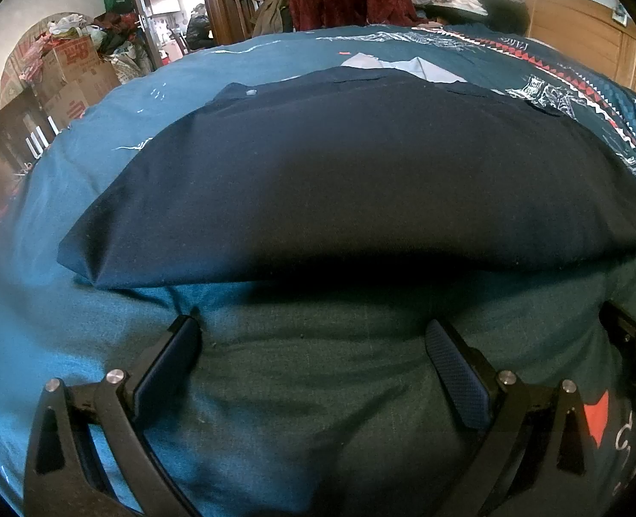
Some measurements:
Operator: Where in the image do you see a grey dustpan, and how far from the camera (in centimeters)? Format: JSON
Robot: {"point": null, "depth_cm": null}
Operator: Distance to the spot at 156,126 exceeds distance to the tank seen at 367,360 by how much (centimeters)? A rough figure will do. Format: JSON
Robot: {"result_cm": null}
